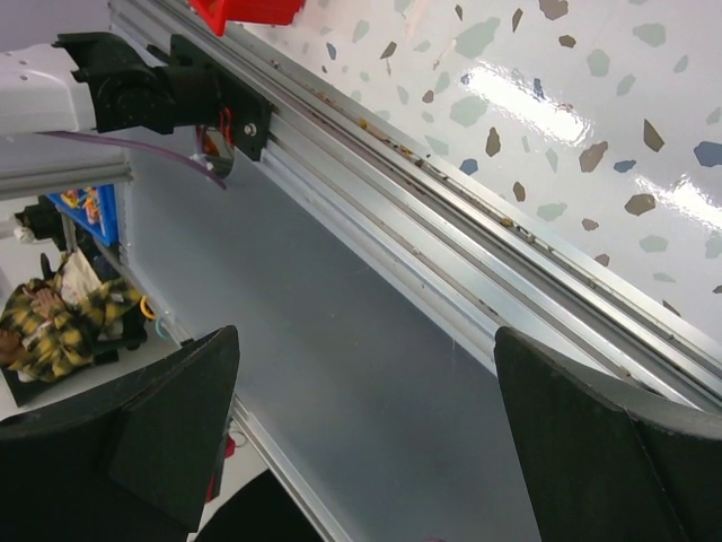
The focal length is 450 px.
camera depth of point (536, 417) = 111 mm
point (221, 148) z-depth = 546 mm
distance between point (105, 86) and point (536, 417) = 449 mm
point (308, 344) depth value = 552 mm
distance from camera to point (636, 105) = 244 mm
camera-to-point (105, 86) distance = 394 mm
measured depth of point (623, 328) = 286 mm
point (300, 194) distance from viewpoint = 467 mm
